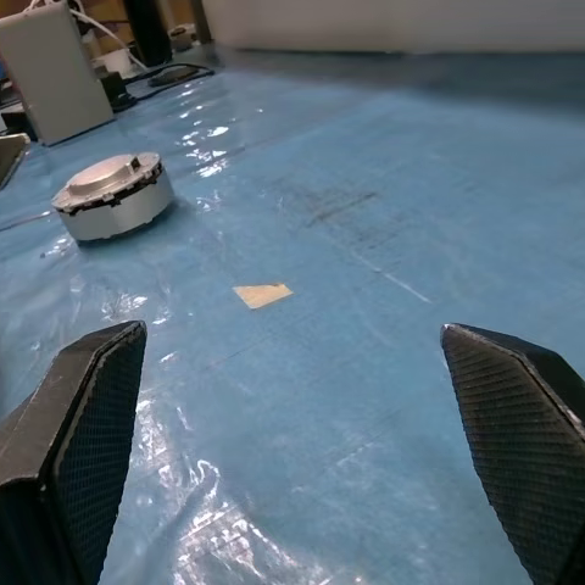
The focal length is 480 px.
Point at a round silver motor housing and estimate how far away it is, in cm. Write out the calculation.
Pixel: (118, 194)
Endpoints: (62, 218), (166, 174)
Apparent size = √((166 − 62)² + (218 − 174)²) = 113 px
Actual size ≈ 8.5 cm
Distance = focal length × actual size / apparent size = 480 × 8.5 / 113 = 36.1 cm
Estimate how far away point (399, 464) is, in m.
0.162
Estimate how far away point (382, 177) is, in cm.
34.5
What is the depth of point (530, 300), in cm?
20.7
